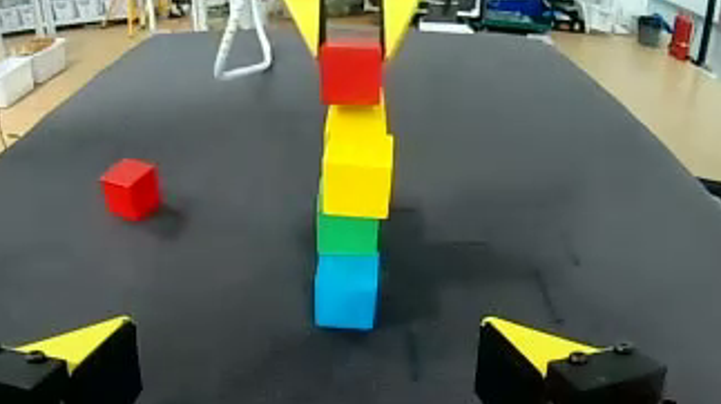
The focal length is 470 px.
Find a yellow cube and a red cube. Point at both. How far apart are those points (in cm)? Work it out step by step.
Yellow cube: at (358, 166), depth ≈ 20.3 cm
Red cube: at (128, 186), depth ≈ 29.8 cm
Gap in the image plane ≈ 14.6 cm
Depth gap = 29.8 − 20.3 = 9.5 cm
Distance = √(gap in the image plane² + depth gap²) = √(14.6² + 9.5²) = 17.4 cm
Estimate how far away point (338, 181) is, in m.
0.208
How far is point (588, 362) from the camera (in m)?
0.069
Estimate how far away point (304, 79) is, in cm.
55.0
